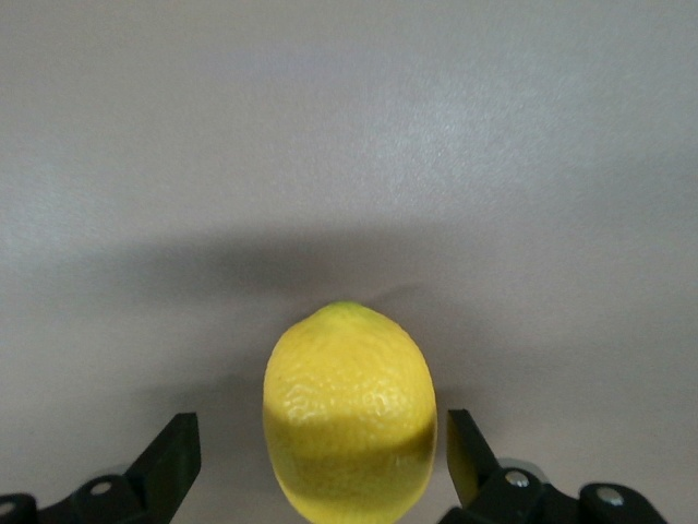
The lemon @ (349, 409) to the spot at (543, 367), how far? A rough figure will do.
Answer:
approx 101 mm
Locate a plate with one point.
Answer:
This image doesn't seem to have a plate in it.
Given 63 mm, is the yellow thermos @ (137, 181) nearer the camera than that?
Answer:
No yellow thermos in view, so I can't say.
